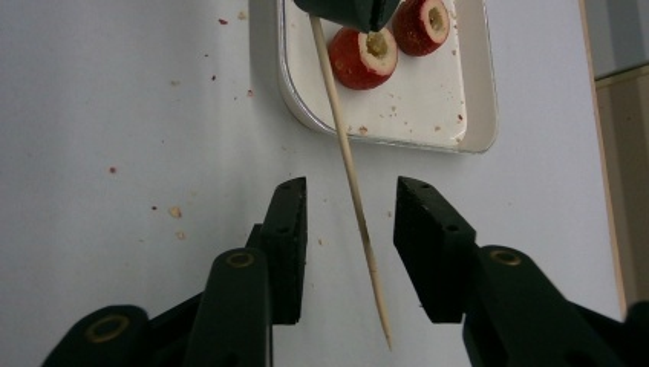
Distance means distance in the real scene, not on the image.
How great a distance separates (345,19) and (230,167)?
2.89 inches

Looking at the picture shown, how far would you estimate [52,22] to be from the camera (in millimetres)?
101

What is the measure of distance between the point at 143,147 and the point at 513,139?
25.1 centimetres

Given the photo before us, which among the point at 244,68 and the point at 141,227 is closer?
the point at 141,227

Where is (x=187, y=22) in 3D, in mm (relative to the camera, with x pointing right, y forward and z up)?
(-51, 124, 61)

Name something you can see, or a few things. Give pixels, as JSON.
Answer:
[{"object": "skewer", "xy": [348, 164]}]

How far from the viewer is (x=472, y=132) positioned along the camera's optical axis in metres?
0.210

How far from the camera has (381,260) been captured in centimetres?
16.4

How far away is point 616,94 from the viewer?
4.045ft

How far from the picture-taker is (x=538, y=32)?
30.4 cm

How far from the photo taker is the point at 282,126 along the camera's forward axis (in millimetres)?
142

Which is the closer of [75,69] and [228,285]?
[228,285]

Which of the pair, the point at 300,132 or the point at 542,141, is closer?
the point at 300,132

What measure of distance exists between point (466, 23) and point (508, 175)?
11.1 cm

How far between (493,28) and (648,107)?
136.4 cm

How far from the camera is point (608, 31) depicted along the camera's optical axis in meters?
1.258

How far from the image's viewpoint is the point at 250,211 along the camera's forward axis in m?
0.129

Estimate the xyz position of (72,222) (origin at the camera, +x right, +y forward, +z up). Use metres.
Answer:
(-0.074, 0.097, -0.011)
